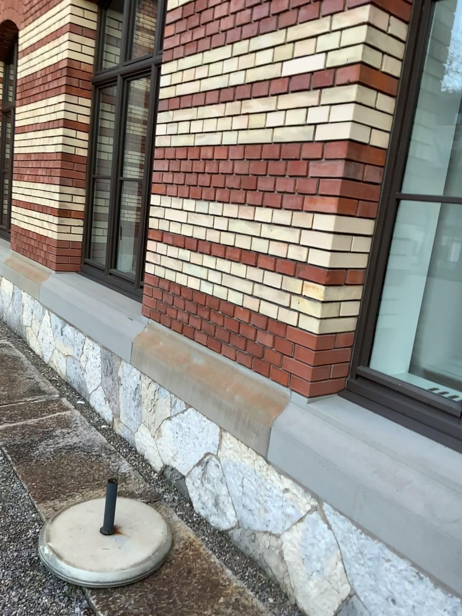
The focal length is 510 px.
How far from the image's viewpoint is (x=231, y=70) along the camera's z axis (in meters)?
2.53

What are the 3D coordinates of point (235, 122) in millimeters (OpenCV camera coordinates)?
(28, -877, 2502)

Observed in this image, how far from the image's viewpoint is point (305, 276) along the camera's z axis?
219 cm

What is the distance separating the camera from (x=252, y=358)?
2.46m

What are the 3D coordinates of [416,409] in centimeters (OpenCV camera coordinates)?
(74, 43, 204)

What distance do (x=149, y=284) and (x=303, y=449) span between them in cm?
162

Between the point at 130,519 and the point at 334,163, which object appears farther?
the point at 130,519

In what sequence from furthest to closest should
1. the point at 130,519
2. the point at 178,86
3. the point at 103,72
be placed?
1. the point at 103,72
2. the point at 178,86
3. the point at 130,519

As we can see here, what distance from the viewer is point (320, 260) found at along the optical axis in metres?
2.14

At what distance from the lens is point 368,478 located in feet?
5.89

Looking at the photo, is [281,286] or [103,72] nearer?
[281,286]

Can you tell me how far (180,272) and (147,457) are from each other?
3.78 ft

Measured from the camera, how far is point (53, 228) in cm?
470

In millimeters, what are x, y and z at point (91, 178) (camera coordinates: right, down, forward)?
(-1287, -1143, 4727)

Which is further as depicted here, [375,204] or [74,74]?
[74,74]

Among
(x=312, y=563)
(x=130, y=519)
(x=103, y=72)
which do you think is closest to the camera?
(x=312, y=563)

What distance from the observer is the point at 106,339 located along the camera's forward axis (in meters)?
3.65

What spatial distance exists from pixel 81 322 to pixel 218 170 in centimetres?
192

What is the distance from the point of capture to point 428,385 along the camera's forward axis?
79.8 inches

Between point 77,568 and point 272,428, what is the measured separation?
3.24 feet

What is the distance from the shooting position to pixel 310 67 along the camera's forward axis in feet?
6.94

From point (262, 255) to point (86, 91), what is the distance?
305cm

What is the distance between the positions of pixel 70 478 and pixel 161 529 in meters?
0.70
